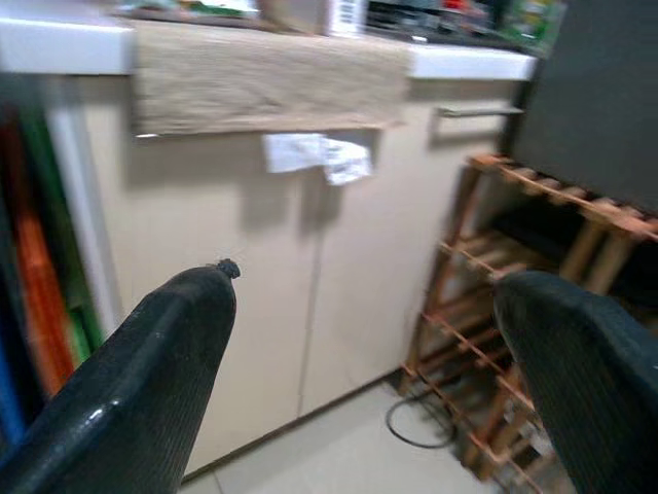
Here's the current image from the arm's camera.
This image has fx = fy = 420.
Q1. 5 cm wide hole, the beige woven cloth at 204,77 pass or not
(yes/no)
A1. No.

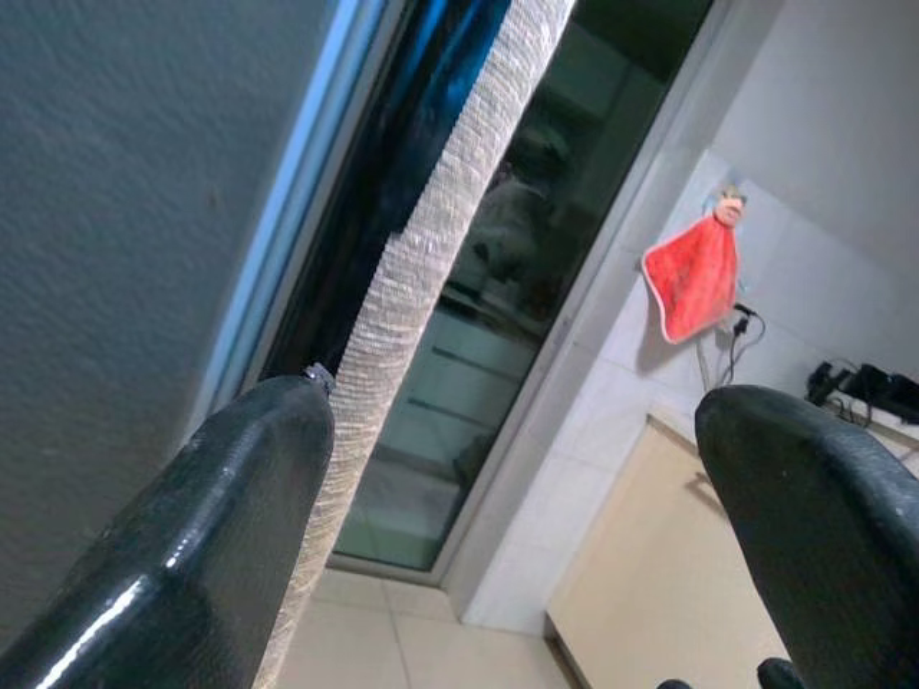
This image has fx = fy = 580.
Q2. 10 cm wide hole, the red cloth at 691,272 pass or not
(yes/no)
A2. No.

